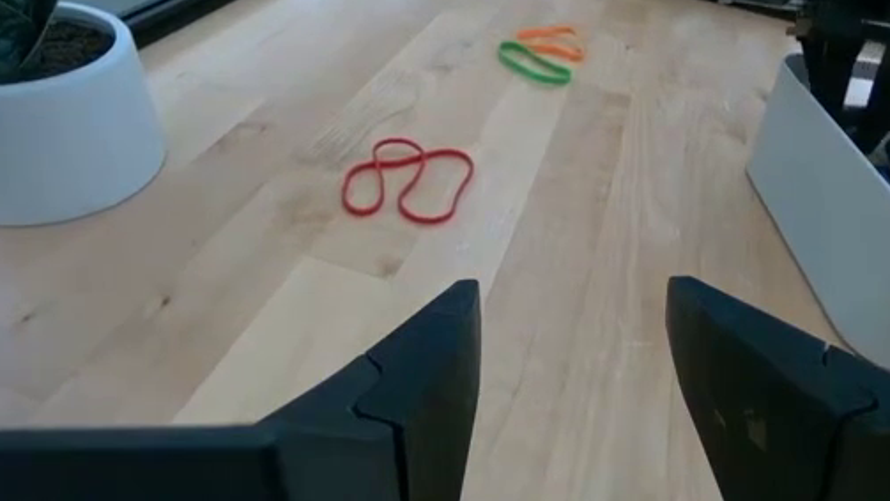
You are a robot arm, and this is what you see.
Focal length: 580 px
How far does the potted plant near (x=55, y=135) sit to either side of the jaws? Just about 21.6 cm left.
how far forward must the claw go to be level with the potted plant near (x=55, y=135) About 14.8 cm along the axis.
